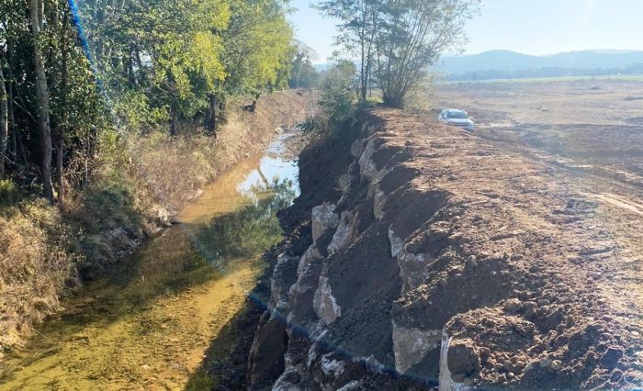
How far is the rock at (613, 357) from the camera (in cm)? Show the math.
Edges: (617, 346), (605, 368)
Physical size ≈ 19.8 cm
Size in the image = √((617 - 605)² + (368 - 346)²) = 25 px
Focal length ≈ 480 px
Distance from the camera = focal length × physical size / size in the image = 480 × 19.8 / 25 = 380.2 cm
